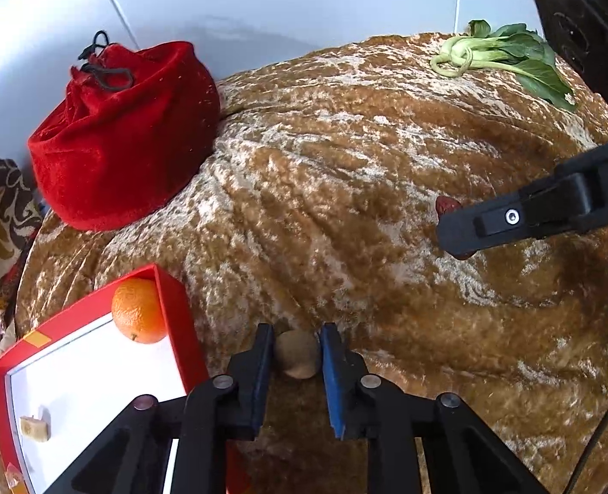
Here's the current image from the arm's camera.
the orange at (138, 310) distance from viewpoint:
4.0 in
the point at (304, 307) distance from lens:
4.8 in
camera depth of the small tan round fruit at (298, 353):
4.1 in
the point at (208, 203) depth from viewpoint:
6.0 in
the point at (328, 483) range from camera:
3.2 in
